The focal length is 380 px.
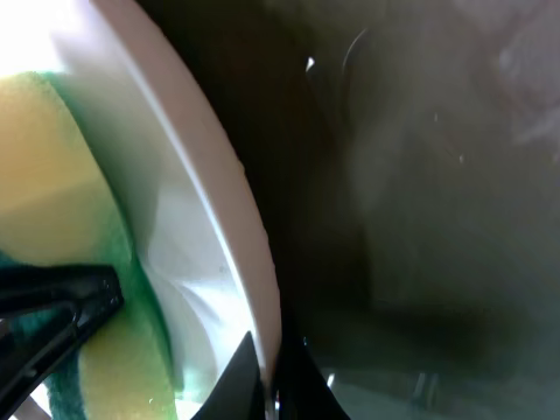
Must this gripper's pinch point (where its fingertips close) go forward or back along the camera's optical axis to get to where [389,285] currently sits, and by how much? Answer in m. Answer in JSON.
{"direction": "back", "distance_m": 0.019}

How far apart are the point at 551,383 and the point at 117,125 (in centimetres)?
10.6

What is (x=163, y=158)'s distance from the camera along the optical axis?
9.1cm

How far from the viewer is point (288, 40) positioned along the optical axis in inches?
2.62

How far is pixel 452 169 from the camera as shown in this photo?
61 millimetres

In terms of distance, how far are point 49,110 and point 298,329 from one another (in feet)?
0.276

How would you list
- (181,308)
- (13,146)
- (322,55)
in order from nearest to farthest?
(322,55), (13,146), (181,308)

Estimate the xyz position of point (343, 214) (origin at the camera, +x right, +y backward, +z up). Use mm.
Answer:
(12, -75, -1)

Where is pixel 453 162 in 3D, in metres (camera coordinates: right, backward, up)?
(0.028, -0.061, 0.008)

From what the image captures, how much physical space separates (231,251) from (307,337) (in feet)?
0.118

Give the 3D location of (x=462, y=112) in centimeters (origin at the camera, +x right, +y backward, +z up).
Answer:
(2.8, -5.8, 1.5)

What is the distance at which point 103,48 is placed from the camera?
0.087 m

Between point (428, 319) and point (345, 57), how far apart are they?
2.02 inches

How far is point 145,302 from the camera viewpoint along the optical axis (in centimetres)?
11.6

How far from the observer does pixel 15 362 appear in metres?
0.098

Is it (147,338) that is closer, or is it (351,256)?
(351,256)

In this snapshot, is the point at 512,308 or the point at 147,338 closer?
the point at 512,308

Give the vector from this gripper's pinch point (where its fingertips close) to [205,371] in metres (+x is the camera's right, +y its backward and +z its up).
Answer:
(-0.021, -0.023, -0.016)

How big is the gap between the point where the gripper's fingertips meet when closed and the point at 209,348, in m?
0.027

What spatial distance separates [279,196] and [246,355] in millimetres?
33

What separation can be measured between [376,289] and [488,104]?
0.132 feet

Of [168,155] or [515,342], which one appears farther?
[168,155]

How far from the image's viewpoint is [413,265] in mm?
72

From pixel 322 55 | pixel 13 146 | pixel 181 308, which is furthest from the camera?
pixel 181 308

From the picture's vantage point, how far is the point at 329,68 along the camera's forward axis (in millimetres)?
65

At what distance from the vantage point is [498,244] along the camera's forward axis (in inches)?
2.45

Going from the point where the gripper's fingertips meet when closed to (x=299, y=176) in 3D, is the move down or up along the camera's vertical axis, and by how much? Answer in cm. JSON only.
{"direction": "up", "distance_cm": 4.1}
